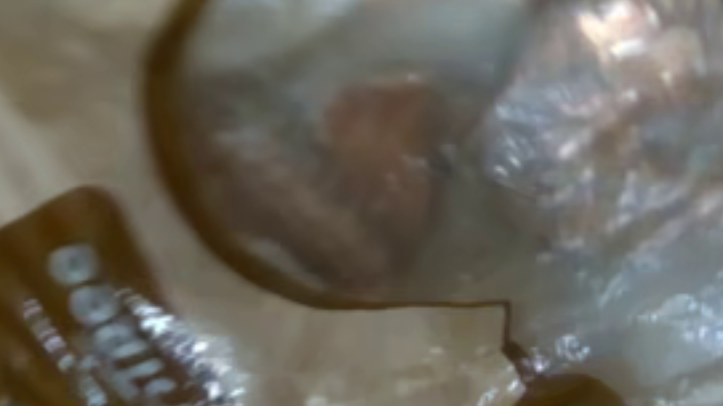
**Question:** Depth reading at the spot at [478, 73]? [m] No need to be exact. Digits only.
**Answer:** 0.14

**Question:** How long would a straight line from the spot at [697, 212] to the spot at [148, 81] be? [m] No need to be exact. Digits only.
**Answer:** 0.09

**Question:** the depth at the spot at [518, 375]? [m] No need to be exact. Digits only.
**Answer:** 0.15

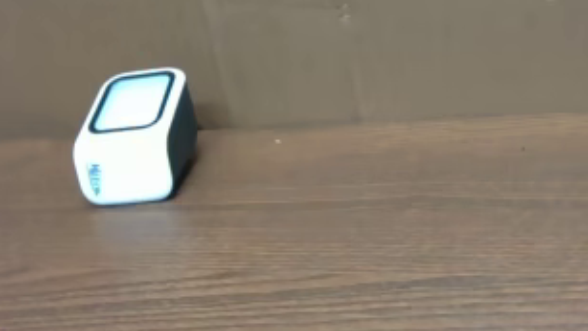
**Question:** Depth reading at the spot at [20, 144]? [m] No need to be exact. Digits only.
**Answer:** 0.79

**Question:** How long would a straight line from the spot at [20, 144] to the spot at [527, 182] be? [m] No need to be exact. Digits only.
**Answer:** 0.61

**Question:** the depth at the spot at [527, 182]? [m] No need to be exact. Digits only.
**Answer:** 0.48

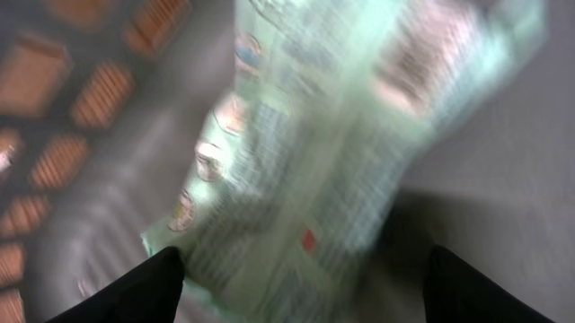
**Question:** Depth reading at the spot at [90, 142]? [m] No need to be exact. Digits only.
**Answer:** 0.13

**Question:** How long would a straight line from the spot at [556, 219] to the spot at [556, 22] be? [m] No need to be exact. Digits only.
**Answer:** 0.06

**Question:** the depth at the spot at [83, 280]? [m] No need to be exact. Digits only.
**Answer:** 0.16

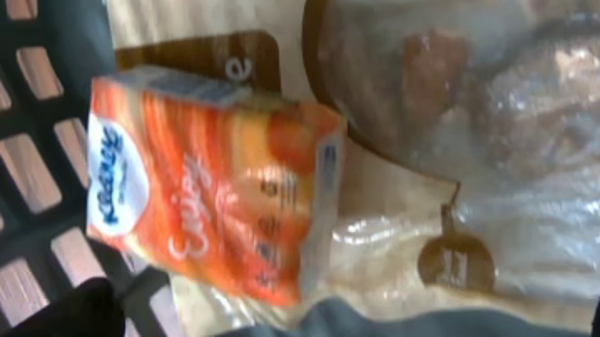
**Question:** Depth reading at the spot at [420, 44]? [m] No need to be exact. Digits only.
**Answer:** 0.16

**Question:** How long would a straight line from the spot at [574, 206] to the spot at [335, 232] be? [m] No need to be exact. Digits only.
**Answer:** 0.07

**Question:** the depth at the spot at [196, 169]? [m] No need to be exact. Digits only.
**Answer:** 0.15

